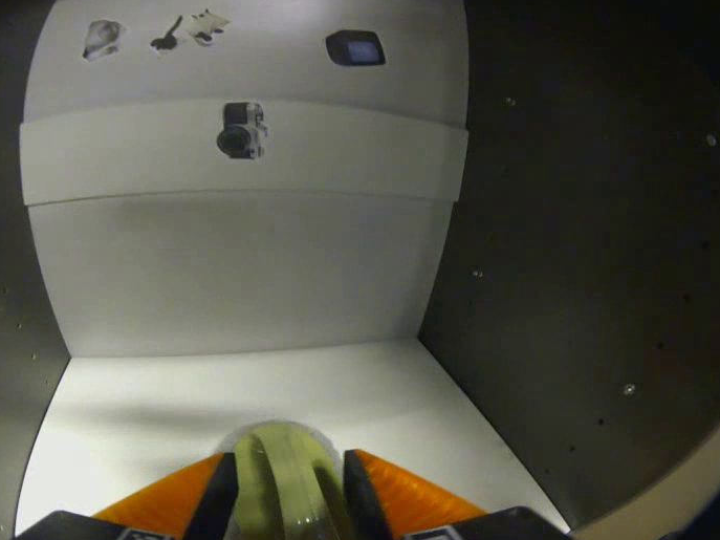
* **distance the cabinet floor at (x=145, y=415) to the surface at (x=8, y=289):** 14 centimetres
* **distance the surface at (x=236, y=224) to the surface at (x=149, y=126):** 11 centimetres
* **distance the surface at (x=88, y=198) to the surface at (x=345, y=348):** 27 centimetres
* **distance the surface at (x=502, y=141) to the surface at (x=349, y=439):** 28 centimetres
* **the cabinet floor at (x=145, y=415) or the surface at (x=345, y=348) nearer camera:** the cabinet floor at (x=145, y=415)
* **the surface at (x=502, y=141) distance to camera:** 23 centimetres
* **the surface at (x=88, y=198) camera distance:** 18 centimetres
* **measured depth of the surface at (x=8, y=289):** 13 centimetres
